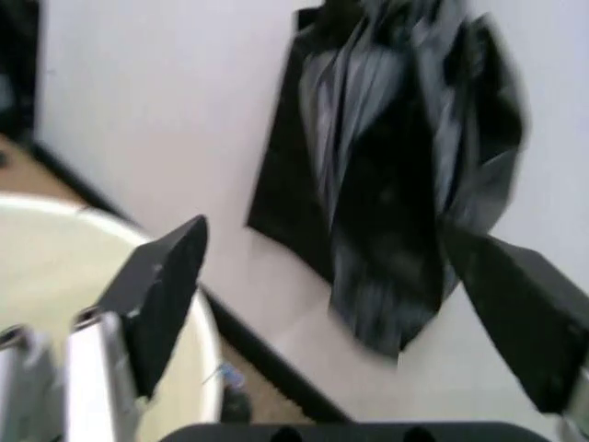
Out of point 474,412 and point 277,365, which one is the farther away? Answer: Point 277,365.
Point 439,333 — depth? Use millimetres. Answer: Approx. 444 mm.
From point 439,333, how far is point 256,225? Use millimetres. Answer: Approx. 308 mm.
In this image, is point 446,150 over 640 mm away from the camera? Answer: No.
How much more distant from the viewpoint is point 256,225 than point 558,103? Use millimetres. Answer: Approx. 147 mm.
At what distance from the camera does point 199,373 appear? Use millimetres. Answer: Approx. 238 mm.
